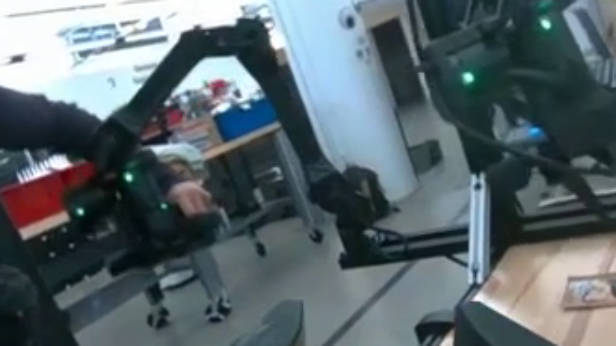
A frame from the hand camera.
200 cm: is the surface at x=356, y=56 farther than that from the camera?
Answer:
yes
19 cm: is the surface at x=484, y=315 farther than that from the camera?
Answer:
no
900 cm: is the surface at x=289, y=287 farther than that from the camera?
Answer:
no
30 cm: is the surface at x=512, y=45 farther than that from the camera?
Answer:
yes
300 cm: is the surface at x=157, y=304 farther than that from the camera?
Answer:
yes
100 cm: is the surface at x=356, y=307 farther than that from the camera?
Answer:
yes
